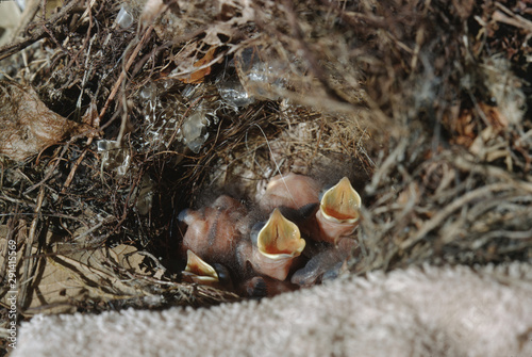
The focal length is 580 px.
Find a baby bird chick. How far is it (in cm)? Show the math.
Pixel: (215, 229)
Edge pixels: (183, 250), (242, 205)
Span in pixels = sqrt((242 - 183)**2 + (250 - 205)**2) = 74 px
True span ~ 2.0 cm
Distance = focal length * true span / span in pixels = 580 * 2.0 / 74 = 15.7 cm
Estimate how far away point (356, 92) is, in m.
0.143
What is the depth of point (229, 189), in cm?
17.4
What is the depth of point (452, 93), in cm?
11.3
